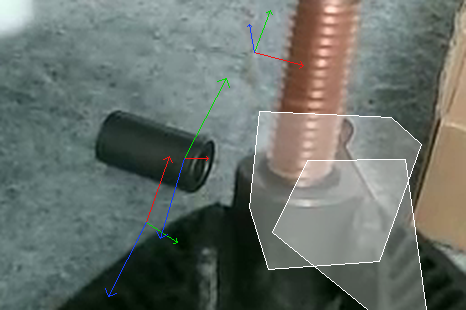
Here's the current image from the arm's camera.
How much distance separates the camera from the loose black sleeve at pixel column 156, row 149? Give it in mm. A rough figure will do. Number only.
254
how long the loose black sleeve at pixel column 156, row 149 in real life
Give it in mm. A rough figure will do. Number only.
36
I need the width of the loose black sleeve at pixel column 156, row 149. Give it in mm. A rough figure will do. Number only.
17
